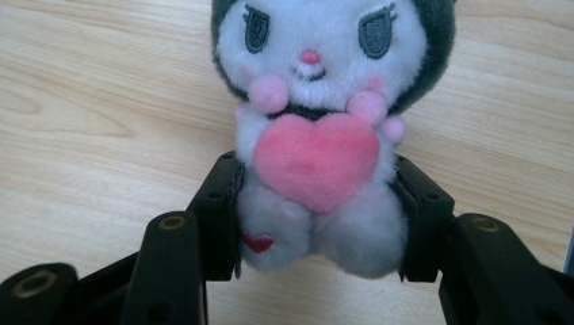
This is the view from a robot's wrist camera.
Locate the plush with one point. (318, 136)
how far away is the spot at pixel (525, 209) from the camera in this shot The spot at pixel (525, 209) lies at roughly 14.9 cm from the camera.
